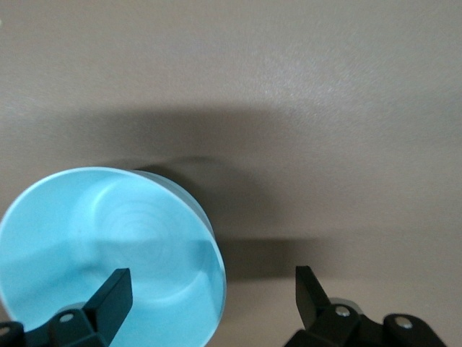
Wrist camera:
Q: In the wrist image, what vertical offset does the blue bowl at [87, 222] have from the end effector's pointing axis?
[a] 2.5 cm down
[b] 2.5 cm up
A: [b] 2.5 cm up
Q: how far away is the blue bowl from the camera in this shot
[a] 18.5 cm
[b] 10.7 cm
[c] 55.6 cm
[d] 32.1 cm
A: [a] 18.5 cm
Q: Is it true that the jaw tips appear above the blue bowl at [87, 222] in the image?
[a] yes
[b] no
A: [b] no
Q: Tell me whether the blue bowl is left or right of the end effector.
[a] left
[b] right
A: [a] left
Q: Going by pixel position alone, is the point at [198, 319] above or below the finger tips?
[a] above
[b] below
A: [b] below
